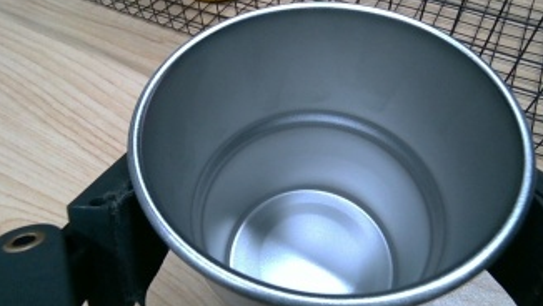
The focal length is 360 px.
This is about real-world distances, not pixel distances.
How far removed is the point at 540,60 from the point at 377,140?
0.164m

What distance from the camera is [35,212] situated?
16.1cm

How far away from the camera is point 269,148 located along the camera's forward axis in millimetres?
110

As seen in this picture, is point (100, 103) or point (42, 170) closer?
point (42, 170)

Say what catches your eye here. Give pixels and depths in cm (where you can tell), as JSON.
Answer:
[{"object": "wire basket", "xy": [447, 4]}, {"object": "steel cup", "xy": [332, 163], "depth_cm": 11.6}]

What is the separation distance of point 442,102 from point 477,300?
0.084 m

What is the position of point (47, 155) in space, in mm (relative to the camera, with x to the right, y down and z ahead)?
(-109, 1, 180)

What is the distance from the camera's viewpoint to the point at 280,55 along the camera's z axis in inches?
3.65

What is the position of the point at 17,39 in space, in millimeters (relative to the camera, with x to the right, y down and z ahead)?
(-167, -75, 241)

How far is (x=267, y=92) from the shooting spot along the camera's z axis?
3.86 inches

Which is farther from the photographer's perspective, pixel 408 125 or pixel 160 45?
pixel 160 45

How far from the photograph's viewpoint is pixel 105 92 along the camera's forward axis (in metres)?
0.204

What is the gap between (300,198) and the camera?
12.4cm

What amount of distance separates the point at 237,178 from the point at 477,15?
0.691 feet

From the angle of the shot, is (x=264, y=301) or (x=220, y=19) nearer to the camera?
(x=264, y=301)

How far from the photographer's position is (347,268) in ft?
0.351

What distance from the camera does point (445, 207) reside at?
0.088m

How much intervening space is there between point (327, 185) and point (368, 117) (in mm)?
31
